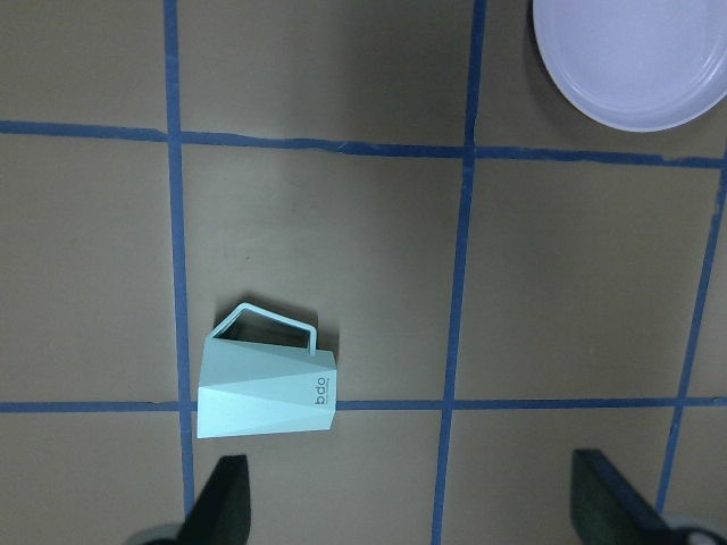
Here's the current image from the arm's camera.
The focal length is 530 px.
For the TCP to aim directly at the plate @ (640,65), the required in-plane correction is 21.6 centimetres to the right and 20.1 centimetres up.
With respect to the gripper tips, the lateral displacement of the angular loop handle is 11.8 centimetres to the left.
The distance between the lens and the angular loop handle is 44.1 centimetres.
